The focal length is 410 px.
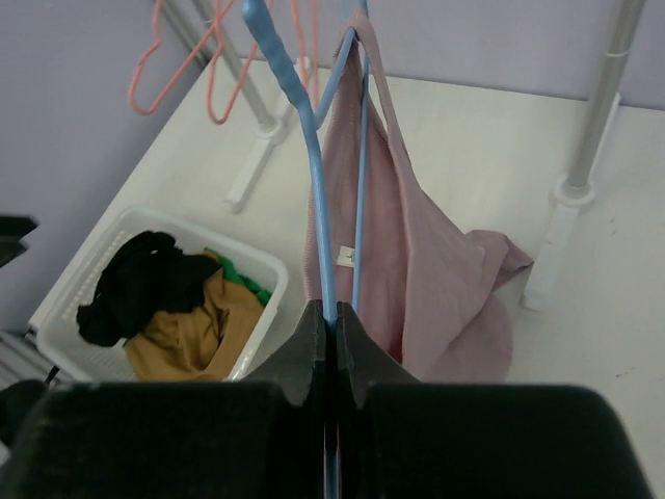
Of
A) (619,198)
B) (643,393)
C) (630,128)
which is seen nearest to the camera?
(643,393)

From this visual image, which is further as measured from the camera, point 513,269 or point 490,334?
point 513,269

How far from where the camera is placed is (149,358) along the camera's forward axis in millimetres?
547

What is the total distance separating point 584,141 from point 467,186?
189 millimetres

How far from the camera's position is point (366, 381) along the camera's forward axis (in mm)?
75

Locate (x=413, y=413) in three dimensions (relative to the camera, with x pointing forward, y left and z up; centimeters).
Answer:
(3.2, -0.6, -1.3)

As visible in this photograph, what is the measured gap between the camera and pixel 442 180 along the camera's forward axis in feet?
2.145

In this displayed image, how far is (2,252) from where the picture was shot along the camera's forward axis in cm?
34.1

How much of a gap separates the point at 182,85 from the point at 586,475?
1.096 m

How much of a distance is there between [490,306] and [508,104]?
1.191 feet

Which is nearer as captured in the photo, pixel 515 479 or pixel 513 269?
pixel 515 479

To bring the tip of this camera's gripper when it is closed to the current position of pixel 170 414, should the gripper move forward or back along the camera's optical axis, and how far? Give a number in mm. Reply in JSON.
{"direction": "back", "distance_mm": 117}

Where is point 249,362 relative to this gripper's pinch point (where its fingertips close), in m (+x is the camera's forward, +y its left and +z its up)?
(0.355, 0.106, -0.115)

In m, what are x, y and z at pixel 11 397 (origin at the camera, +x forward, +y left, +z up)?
(0.534, 0.431, -0.191)

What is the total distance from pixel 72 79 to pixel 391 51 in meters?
0.595

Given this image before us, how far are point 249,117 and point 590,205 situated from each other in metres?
0.637

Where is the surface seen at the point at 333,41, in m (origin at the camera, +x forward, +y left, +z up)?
(0.766, 0.007, 0.403)

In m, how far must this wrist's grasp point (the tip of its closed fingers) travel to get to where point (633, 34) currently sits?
0.386

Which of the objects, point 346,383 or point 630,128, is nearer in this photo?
point 346,383

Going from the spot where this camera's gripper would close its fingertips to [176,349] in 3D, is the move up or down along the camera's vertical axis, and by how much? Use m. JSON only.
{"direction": "down", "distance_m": 0.110}

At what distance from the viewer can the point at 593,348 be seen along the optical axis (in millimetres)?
497

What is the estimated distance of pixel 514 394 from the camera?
0.108 feet

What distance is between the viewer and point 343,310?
12.6 cm

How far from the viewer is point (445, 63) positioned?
2.304 ft

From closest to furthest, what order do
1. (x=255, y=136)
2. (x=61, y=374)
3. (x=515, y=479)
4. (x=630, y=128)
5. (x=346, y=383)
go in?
(x=515, y=479), (x=346, y=383), (x=630, y=128), (x=61, y=374), (x=255, y=136)

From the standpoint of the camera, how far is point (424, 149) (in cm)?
68.8

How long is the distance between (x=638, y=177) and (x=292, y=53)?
66.6 cm
